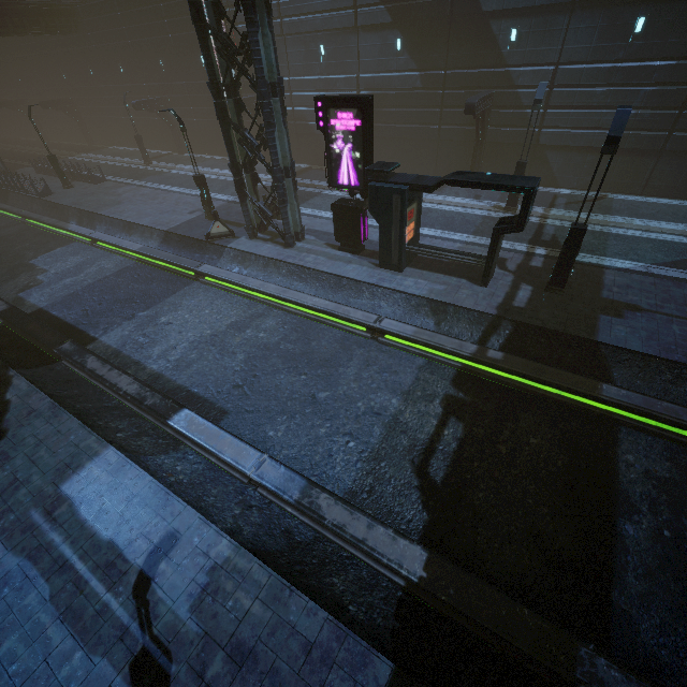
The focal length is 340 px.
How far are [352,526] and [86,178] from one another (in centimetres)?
3588

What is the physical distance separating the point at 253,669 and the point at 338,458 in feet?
15.1

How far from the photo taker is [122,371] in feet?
38.0

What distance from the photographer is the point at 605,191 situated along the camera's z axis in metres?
20.2

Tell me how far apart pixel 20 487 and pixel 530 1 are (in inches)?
1105

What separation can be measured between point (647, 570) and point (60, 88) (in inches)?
2478

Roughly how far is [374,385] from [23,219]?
102 ft

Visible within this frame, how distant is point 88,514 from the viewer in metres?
7.58

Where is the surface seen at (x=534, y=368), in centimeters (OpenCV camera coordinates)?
(581, 77, 1048)

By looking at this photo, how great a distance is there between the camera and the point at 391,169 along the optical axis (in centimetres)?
1284

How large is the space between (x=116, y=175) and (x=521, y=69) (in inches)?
1276

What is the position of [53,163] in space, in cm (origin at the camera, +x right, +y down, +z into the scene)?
(-2285, -1415, 2703)

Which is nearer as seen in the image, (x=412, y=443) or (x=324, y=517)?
(x=324, y=517)

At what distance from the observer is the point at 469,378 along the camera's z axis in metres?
11.3

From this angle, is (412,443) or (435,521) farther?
(412,443)

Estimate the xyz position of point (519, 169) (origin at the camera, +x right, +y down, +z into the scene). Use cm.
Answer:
(890, -885, 1742)

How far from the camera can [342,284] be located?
14844 millimetres

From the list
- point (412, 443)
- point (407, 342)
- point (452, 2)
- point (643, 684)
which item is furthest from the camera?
point (452, 2)

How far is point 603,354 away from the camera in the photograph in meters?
10.7

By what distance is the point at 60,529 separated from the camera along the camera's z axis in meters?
7.37

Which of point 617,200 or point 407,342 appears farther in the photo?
point 617,200

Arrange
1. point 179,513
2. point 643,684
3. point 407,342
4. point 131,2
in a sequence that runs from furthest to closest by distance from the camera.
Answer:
1. point 131,2
2. point 407,342
3. point 179,513
4. point 643,684

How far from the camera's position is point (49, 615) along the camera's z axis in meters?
6.22
